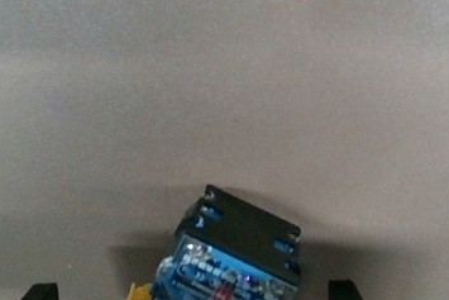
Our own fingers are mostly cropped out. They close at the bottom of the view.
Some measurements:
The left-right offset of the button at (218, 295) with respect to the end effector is 8 millimeters to the right.
